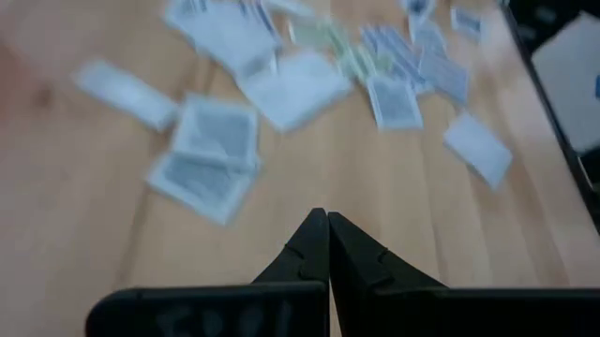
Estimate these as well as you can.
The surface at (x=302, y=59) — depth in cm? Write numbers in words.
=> twenty-six centimetres
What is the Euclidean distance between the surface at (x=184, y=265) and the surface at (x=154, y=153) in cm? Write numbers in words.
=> seven centimetres
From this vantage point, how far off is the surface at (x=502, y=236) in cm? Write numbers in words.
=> twenty-three centimetres
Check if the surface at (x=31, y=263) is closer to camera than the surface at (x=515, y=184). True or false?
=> true
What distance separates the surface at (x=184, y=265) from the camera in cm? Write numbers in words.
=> fifteen centimetres
